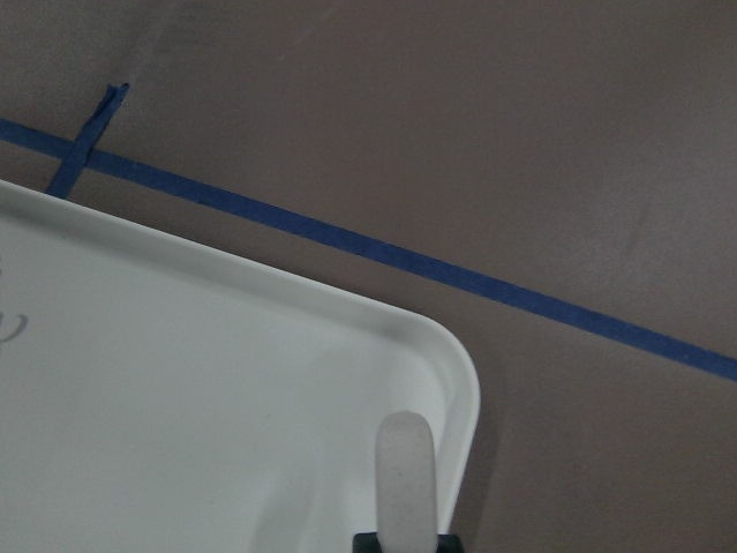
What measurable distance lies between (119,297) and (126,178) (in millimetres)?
56

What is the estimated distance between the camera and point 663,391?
0.229 meters

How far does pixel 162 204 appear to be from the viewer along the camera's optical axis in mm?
240

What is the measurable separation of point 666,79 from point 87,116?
11.48 inches

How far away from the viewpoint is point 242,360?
0.219 m

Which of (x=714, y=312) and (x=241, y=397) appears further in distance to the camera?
(x=714, y=312)

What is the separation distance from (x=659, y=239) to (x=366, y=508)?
180 mm

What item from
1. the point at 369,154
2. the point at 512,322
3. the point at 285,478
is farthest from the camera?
the point at 369,154

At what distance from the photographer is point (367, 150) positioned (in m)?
0.256

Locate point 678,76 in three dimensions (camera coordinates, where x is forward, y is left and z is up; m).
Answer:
(0.283, -0.164, 0.106)

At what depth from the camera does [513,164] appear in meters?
0.259

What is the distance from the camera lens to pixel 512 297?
237mm

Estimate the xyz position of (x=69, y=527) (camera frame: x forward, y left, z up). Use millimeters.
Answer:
(195, 109, -92)

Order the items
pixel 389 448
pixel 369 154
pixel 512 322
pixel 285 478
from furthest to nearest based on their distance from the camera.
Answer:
1. pixel 369 154
2. pixel 512 322
3. pixel 285 478
4. pixel 389 448

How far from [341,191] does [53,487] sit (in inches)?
6.52

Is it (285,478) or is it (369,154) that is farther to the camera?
(369,154)

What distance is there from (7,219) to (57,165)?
0.032 meters

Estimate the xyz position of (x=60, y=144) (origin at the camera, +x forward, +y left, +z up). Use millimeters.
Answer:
(245, 140, 60)

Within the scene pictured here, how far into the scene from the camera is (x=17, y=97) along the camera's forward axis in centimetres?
25.1

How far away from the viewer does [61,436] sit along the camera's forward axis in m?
0.205

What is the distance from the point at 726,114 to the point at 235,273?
26.1 cm

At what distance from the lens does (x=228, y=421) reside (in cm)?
21.1
